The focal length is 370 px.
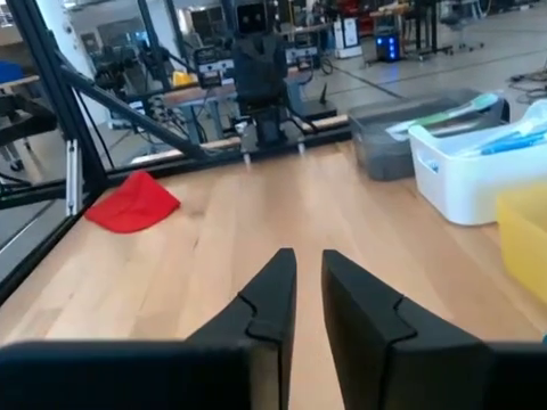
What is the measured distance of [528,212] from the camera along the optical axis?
12.55 inches

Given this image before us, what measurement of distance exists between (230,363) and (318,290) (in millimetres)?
326

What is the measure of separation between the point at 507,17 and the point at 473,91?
6.072 m

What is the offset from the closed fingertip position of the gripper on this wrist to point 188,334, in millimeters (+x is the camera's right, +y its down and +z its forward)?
(-88, 98, 223)

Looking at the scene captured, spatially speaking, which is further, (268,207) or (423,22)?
(423,22)

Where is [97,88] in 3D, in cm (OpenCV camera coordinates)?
(-31.7, -21.0, 66.3)

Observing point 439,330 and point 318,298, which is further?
point 318,298

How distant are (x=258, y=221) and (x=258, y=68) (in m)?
0.215

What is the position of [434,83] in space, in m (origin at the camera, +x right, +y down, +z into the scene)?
(1.734, -1.305, 3.932)

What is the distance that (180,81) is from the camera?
6.599ft

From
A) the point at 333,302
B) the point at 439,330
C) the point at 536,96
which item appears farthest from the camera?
the point at 536,96

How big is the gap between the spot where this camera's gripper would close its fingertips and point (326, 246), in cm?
31.0

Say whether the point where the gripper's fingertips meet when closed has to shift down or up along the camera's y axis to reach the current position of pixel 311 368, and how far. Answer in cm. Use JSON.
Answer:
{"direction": "down", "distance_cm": 10.3}

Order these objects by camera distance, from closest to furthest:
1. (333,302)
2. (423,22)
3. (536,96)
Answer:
1. (333,302)
2. (536,96)
3. (423,22)

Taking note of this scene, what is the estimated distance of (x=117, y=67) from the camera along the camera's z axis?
196.8cm

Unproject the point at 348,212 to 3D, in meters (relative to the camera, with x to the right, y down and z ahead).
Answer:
(0.096, 0.009, 0.473)

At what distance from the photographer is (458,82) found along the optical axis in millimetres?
3837

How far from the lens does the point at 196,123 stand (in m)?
1.966

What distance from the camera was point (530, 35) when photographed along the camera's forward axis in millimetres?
4724

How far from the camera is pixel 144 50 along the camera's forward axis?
2.202m

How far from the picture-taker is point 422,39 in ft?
16.495

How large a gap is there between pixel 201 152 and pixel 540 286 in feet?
1.942

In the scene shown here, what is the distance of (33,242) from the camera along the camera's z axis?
574 millimetres

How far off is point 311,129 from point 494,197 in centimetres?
42.9

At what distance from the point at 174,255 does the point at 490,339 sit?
34.3cm

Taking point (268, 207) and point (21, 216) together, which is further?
point (21, 216)

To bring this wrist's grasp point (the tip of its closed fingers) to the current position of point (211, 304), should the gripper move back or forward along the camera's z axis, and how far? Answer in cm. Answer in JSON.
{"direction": "forward", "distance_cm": 25.2}
